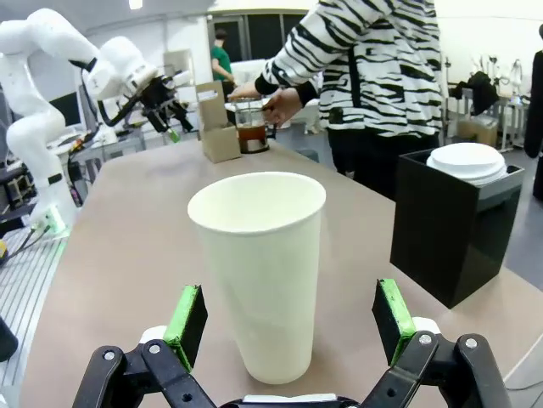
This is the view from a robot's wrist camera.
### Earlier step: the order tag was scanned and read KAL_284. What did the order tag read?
It read KAL_284.

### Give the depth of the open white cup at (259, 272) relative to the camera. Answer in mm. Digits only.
167

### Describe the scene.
A pale cup stands on a tan table between two gripper fingers with green pads. A person in a zebra-striped top holds a glass vessel of brown liquid behind it. A white robot arm is on the left, and a black box with white round items is on the right.

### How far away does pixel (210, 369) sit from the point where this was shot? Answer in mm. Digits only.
258

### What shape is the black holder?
The black holder is box-shaped.

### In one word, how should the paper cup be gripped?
Gently

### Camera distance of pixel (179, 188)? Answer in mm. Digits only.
706

